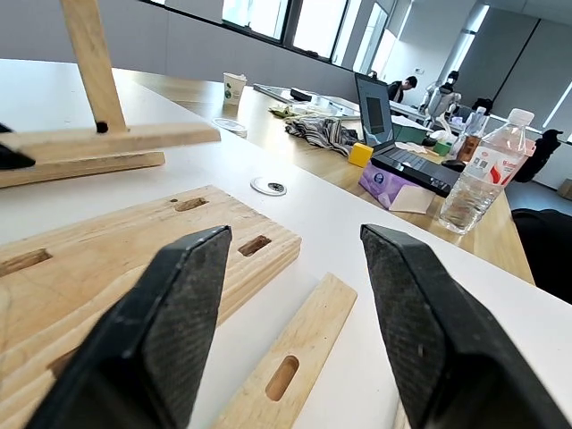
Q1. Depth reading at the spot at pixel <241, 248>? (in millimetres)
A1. Looking through the camera, the spot at pixel <241, 248> is about 240 mm away.

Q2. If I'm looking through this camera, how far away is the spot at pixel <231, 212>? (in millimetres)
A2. The picture puts the spot at pixel <231, 212> at a depth of 285 mm.

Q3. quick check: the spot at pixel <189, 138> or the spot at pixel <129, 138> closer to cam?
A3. Looking at the spot at pixel <189, 138> and the spot at pixel <129, 138>, the camera sits closer to the spot at pixel <129, 138>.

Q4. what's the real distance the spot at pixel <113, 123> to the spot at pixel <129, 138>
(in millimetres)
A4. The actual distance between the spot at pixel <113, 123> and the spot at pixel <129, 138> is close to 21 mm.

